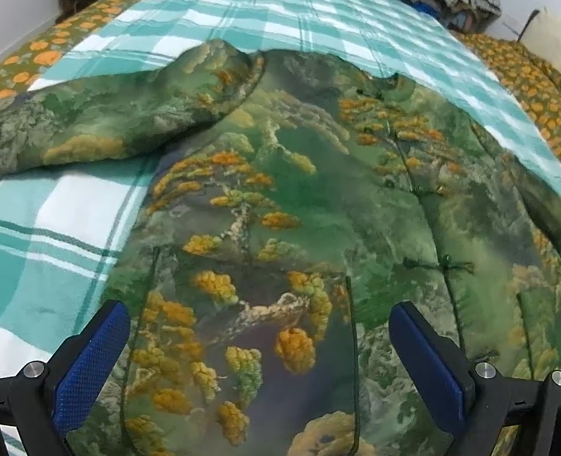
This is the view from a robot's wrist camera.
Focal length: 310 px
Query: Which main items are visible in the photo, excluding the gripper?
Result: A jacket, a checked cloth and a floral-patterned fabric
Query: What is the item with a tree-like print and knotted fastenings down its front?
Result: It is a long-sleeved jacket.
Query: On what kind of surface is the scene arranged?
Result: A bed-like surface covered with fabric
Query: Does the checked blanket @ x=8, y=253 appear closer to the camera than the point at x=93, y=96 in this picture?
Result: yes
